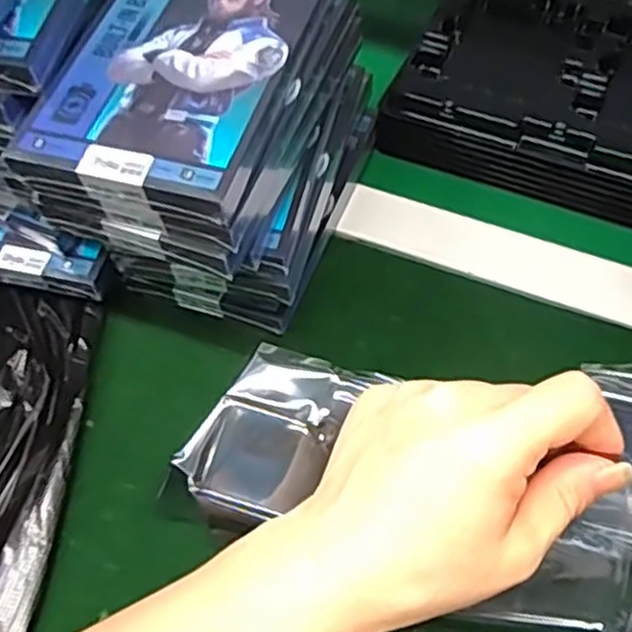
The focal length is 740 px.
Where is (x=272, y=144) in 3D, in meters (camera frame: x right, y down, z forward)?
(-0.018, -0.074, 0.335)

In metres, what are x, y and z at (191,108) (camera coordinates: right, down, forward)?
(-0.051, -0.086, 0.325)

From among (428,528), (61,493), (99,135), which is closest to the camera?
(428,528)

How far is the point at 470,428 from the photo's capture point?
231mm

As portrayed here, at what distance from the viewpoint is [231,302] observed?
41.8 centimetres

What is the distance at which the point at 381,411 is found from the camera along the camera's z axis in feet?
0.863

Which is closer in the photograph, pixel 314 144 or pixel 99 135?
pixel 99 135

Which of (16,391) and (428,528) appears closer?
(428,528)

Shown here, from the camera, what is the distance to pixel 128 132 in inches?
12.72

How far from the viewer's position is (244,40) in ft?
1.133

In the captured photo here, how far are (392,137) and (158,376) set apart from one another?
21.8cm

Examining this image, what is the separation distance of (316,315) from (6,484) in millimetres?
180

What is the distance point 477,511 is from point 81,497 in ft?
0.726

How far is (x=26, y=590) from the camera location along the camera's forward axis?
1.127 feet

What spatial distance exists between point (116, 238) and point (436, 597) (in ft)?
0.710

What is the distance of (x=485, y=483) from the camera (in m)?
0.227

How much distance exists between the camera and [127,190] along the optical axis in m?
0.315

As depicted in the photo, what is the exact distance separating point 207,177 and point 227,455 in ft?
0.397

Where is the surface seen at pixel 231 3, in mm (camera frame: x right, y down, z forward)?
(-38, -144, 360)

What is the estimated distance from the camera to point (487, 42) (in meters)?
0.543

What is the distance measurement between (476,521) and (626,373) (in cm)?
17.2

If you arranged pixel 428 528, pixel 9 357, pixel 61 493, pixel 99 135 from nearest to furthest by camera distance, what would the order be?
pixel 428 528, pixel 99 135, pixel 61 493, pixel 9 357
